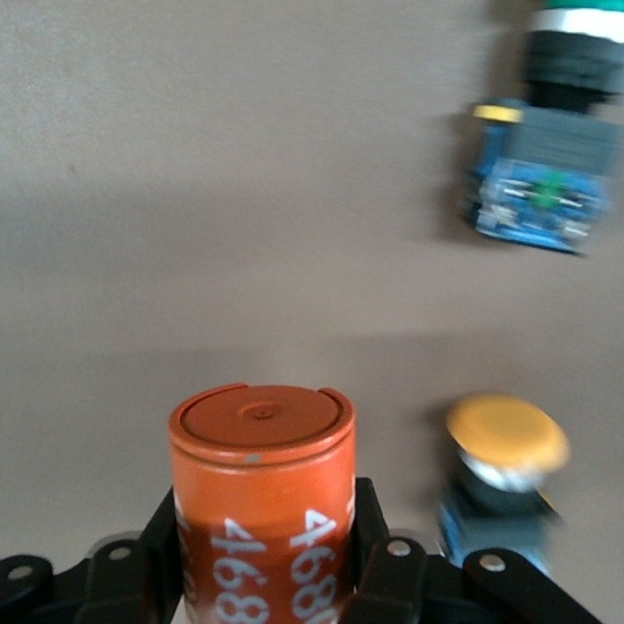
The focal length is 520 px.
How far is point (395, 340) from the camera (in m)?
0.198
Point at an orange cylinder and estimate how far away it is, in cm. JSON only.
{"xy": [264, 496], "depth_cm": 10.9}
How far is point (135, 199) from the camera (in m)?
0.180
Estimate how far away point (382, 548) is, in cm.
11.5
